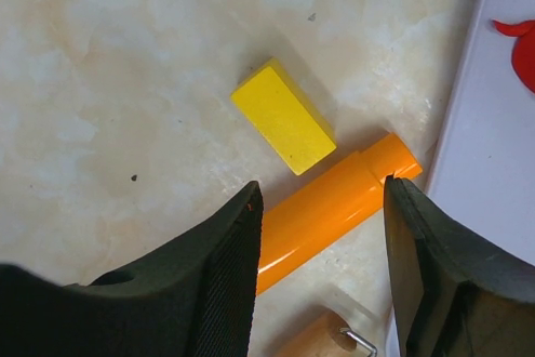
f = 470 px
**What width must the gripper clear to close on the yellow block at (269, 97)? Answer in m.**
around 0.027 metres

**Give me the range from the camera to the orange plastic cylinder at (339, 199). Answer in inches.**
around 8.9 inches

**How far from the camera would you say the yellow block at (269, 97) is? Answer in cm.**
around 21.3 centimetres

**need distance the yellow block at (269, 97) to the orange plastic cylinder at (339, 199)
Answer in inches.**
around 2.3 inches

